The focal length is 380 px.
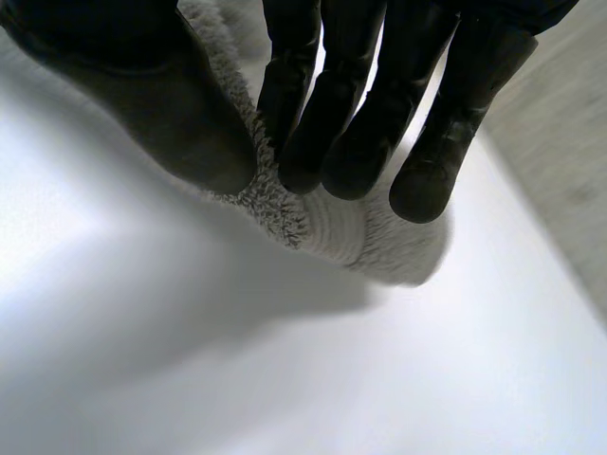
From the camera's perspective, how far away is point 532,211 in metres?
0.611

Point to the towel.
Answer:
[313,223]

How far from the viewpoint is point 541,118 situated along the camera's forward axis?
0.582 metres

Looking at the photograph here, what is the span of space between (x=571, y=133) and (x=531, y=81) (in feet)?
0.331

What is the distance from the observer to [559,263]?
581mm

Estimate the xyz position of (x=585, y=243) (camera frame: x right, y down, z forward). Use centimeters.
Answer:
(43.8, 2.9, 56.7)

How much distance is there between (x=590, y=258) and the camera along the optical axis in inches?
22.25

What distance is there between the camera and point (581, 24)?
1.726ft

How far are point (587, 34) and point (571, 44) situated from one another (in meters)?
0.020

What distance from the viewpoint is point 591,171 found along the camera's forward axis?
547 mm

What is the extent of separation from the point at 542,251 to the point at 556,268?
0.033 meters

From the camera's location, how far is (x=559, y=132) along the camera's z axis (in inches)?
22.38

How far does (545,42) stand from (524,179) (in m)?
0.209

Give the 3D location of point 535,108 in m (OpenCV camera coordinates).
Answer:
(0.373, -0.184, 0.586)

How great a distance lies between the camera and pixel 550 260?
0.575m
